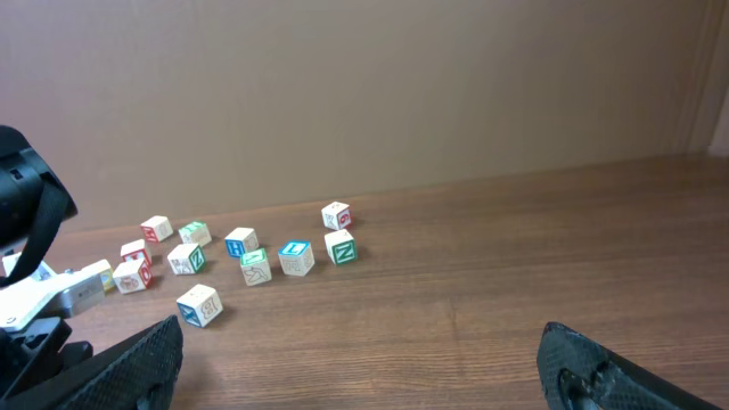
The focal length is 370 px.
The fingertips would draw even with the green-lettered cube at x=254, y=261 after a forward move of 29.9 cm.
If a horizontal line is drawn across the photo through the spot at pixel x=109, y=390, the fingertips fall above it.
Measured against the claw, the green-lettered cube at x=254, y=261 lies left.
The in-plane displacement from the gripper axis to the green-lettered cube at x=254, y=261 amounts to 12.9 cm left and 17.4 cm down.
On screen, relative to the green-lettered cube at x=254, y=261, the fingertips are lower.
